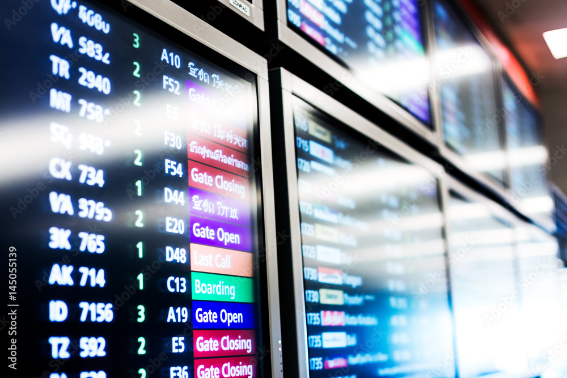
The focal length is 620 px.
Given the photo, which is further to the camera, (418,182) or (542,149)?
(542,149)

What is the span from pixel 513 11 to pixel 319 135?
2168 millimetres

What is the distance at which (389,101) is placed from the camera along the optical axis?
1837mm

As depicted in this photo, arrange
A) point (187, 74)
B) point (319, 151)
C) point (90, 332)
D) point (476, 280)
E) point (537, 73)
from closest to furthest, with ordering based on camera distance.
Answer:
point (90, 332) < point (187, 74) < point (319, 151) < point (476, 280) < point (537, 73)

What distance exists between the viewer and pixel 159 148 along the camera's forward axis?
3.28ft

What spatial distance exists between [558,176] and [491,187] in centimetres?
370

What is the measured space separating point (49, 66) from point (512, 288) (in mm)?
2607

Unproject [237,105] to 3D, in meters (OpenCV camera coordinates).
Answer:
(-0.09, -0.16, 1.23)

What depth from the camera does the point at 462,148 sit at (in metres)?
2.51

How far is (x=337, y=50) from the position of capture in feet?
5.24

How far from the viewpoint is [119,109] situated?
94 centimetres

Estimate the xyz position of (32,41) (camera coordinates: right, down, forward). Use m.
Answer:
(-0.33, -0.19, 0.82)

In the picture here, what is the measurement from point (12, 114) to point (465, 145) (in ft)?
6.94

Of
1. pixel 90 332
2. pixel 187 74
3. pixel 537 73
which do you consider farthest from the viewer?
pixel 537 73

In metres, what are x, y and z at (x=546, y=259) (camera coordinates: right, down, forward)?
(1.65, 0.44, 3.92)

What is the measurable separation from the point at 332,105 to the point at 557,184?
546 cm

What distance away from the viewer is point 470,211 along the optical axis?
2.52 m

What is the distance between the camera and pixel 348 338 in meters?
1.42

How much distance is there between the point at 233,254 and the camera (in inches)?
44.3

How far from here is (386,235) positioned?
173 centimetres

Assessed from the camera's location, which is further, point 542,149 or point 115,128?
point 542,149

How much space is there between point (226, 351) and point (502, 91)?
2.74 metres

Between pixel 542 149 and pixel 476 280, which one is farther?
pixel 542 149
